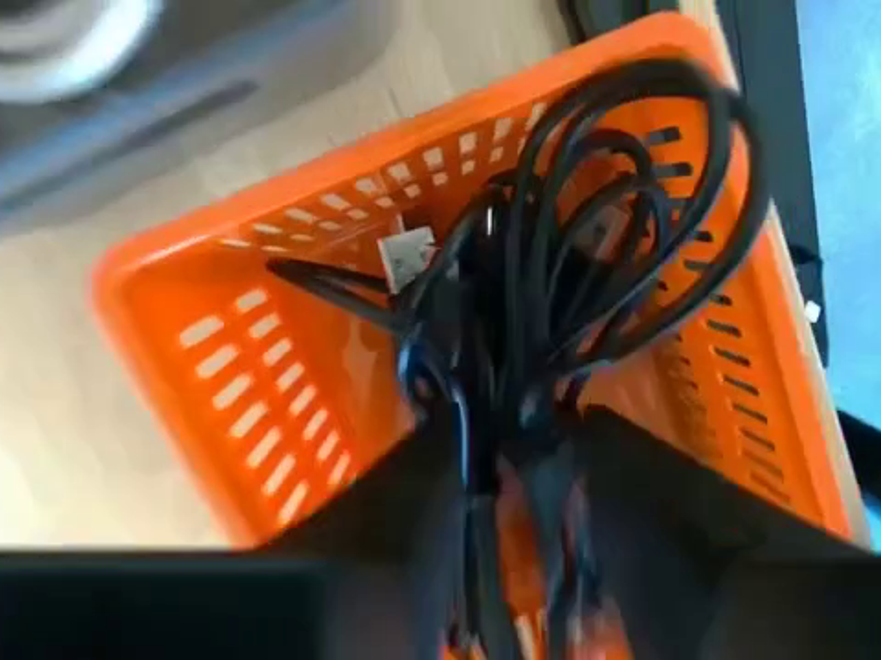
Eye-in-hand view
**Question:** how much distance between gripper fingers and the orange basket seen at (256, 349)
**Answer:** 6.1 cm

